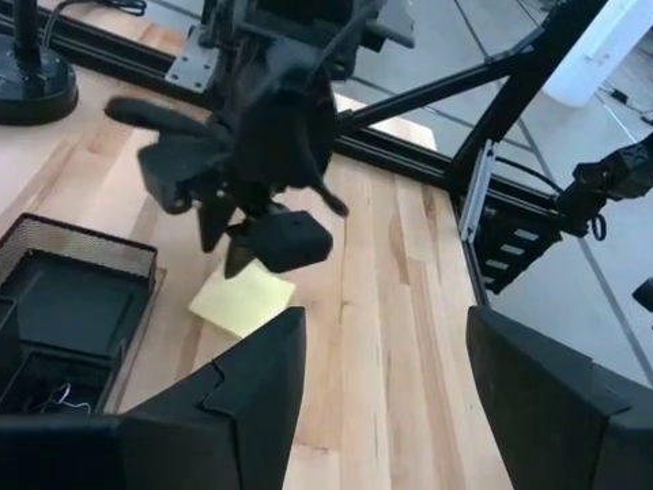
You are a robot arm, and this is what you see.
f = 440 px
Q1. point (119,451) further than 86 millimetres from cam
A1. No

Q2. Next: point (200,104) or point (136,169), which is closer to the camera? Tell me briefly.
A2. Point (136,169), I think.

Q3. What is the depth value of point (272,452) in millimeters? Tell me briefly.
A3. Depth: 78 millimetres.

